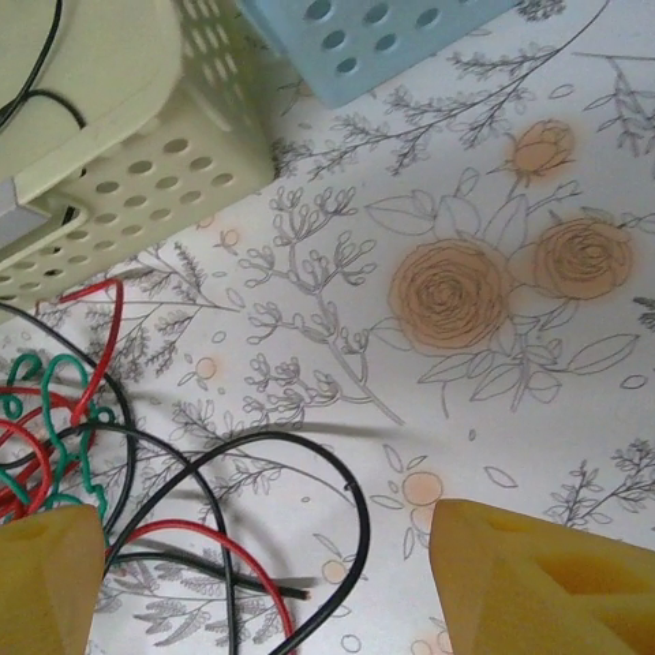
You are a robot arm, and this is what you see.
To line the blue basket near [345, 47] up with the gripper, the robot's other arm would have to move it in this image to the left.
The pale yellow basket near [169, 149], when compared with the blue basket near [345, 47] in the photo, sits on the left.
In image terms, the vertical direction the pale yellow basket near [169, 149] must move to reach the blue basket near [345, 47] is up.
